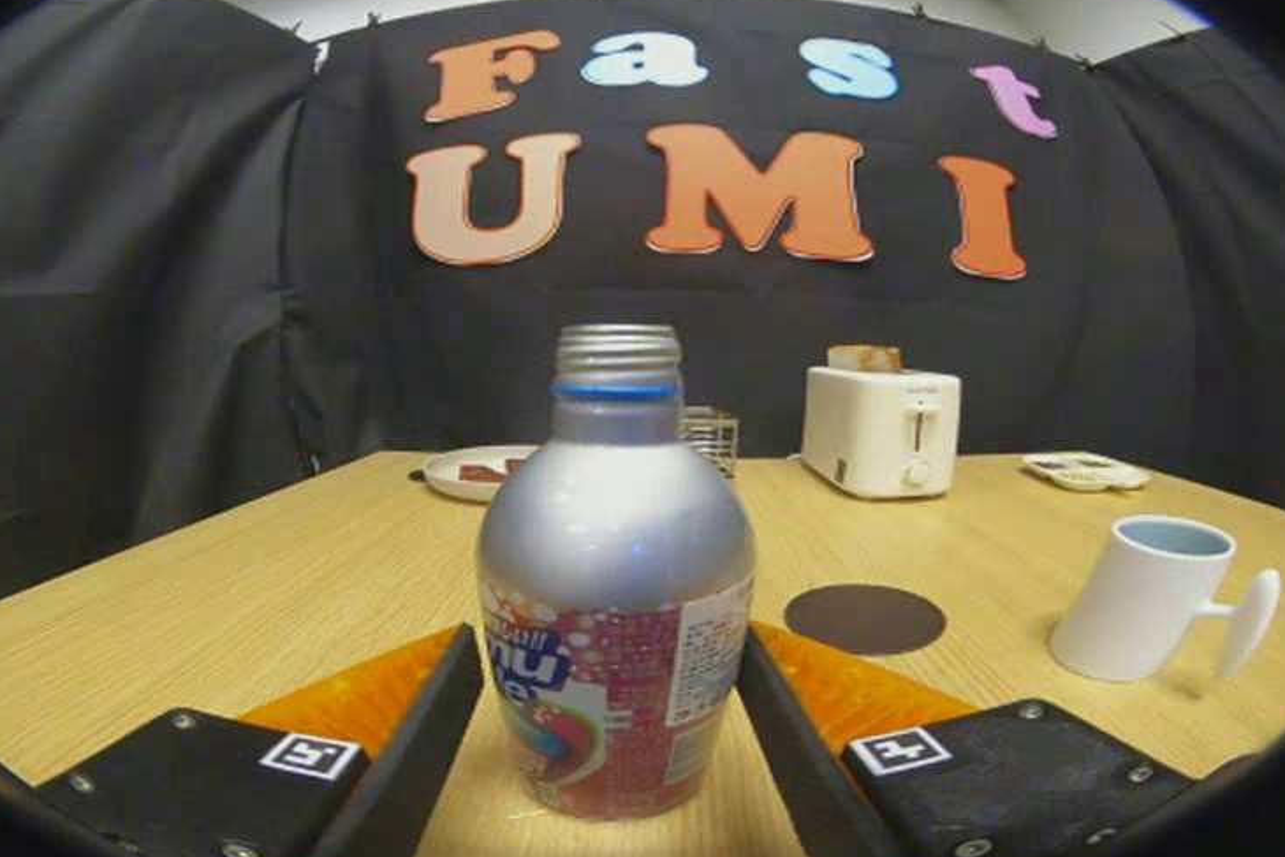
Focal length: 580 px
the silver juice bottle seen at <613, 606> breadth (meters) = 0.063
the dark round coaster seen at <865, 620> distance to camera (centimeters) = 28.8
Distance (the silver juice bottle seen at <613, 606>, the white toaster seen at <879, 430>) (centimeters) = 47.2
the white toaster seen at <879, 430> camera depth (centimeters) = 50.0
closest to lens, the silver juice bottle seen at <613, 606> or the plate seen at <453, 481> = silver juice bottle
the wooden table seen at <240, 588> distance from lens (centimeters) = 33.9
